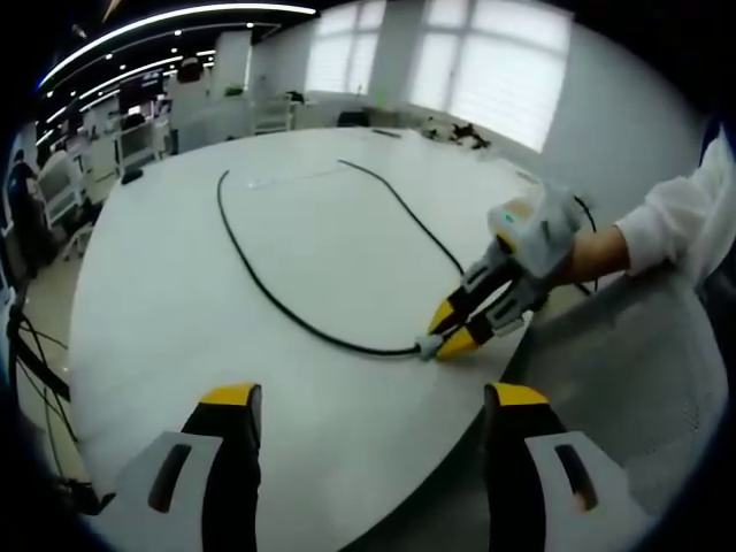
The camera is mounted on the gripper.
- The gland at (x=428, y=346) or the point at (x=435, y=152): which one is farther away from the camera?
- the point at (x=435, y=152)
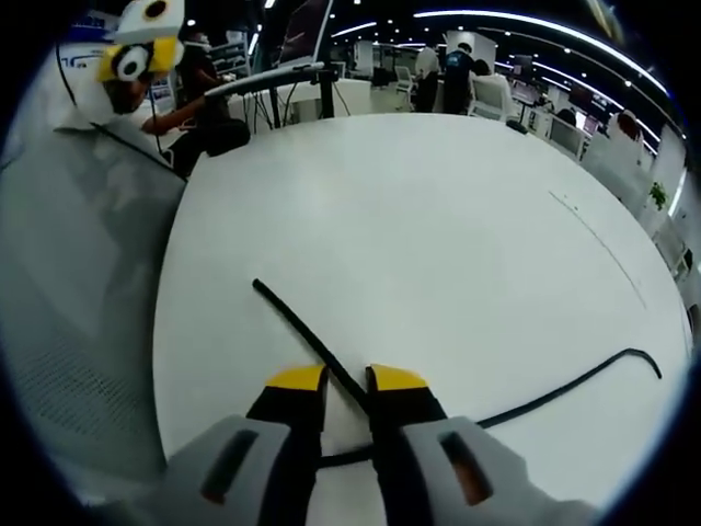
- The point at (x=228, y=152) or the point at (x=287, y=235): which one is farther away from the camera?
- the point at (x=228, y=152)
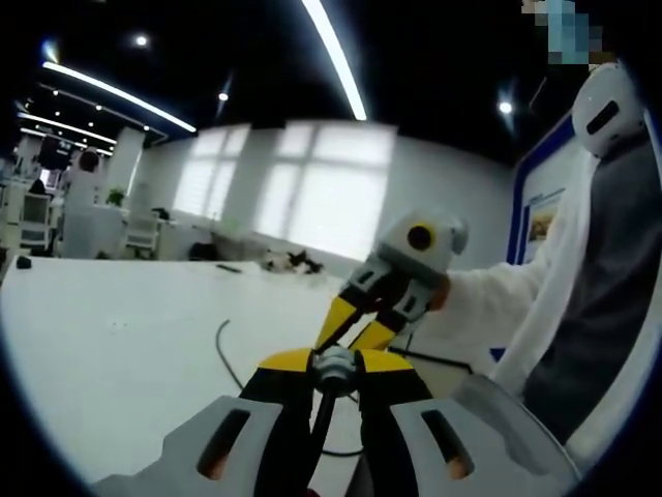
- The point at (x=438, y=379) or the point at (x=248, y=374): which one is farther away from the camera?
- the point at (x=438, y=379)
